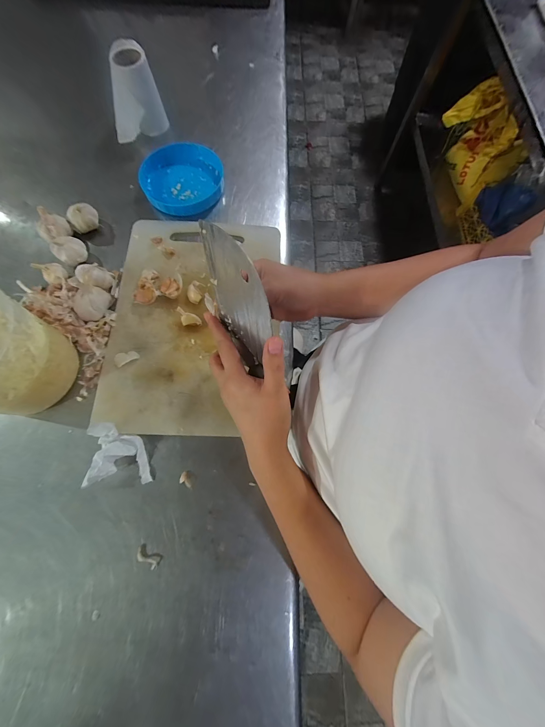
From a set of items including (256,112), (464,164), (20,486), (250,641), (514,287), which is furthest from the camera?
(464,164)

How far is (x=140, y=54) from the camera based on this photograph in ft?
1.461

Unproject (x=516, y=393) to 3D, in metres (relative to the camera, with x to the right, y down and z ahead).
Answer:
(0.113, 0.014, 0.127)

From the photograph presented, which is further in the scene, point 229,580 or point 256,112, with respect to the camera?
point 256,112

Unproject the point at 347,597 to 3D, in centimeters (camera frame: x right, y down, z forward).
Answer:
(6.7, 21.1, 24.7)

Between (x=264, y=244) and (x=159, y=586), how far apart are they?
49.8cm

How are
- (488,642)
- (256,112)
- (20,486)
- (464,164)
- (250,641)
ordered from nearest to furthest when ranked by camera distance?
(488,642), (250,641), (20,486), (256,112), (464,164)

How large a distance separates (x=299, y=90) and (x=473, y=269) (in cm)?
267.9

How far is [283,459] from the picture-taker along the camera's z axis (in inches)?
10.16

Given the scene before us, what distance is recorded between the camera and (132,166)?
53.2 cm

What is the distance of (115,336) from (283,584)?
39.2cm

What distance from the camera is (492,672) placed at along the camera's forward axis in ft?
0.346

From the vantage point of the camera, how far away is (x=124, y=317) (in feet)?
1.326

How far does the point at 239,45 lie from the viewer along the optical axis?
0.645 metres

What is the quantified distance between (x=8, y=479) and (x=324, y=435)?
0.407 metres

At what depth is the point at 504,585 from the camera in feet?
0.368

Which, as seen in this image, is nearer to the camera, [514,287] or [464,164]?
[514,287]

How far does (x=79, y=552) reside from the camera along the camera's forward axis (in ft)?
1.077

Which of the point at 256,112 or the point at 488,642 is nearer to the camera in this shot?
the point at 488,642

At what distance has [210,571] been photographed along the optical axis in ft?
1.064

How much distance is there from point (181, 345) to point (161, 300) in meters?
0.079

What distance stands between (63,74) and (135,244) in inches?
25.34

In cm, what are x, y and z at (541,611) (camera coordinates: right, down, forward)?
(10.2, 9.4, 10.4)
